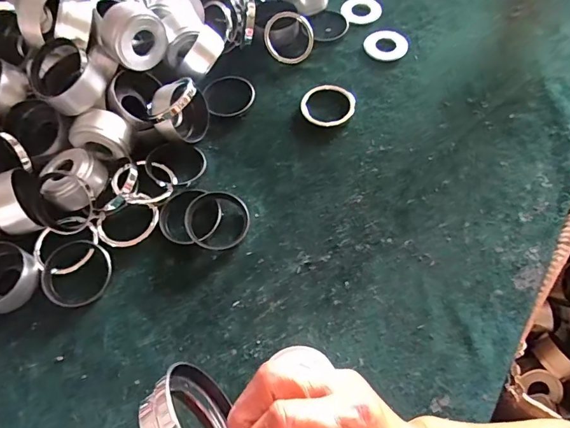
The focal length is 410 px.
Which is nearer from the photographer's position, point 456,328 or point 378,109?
point 456,328

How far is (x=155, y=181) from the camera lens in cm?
47.2

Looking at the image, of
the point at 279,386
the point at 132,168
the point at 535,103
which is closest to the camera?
the point at 279,386

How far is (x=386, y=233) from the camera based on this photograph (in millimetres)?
439

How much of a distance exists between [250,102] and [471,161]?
11.05 inches

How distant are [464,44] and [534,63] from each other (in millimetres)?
95

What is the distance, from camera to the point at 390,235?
438mm

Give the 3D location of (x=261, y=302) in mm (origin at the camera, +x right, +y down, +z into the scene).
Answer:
(-24, 88, 415)

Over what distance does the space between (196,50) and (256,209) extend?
0.21 meters

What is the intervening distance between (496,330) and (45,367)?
1.404 ft

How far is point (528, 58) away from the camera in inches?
21.81

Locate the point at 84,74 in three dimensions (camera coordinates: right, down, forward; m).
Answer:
(-0.214, -0.148, 0.448)

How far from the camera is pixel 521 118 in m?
0.50

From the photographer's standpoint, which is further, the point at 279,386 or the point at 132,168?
the point at 132,168

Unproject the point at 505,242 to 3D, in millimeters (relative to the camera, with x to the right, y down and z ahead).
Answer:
(230, 30, 425)

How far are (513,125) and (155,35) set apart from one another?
17.19 inches

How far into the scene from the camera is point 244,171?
1.620 ft

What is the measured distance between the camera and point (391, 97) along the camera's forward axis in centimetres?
52.9

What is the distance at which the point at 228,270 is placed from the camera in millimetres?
435

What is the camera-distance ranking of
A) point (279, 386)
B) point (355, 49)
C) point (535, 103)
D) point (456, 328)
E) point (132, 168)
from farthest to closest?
point (355, 49) → point (535, 103) → point (132, 168) → point (456, 328) → point (279, 386)

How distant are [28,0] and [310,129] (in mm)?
341

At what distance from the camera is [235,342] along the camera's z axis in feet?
1.30

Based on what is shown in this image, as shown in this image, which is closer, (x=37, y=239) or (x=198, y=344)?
(x=198, y=344)
